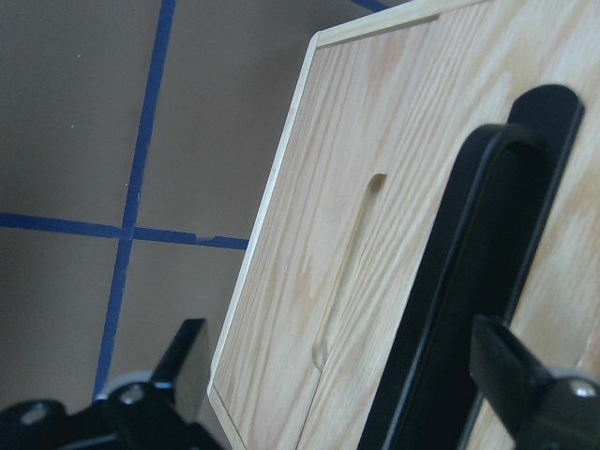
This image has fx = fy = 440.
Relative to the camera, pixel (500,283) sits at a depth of 16 cm.
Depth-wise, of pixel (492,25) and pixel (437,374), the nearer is pixel (437,374).
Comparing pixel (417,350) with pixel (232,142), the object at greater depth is pixel (232,142).
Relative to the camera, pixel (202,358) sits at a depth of 14 cm.
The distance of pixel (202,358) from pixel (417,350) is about 7 cm.
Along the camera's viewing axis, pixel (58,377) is 35 cm out.
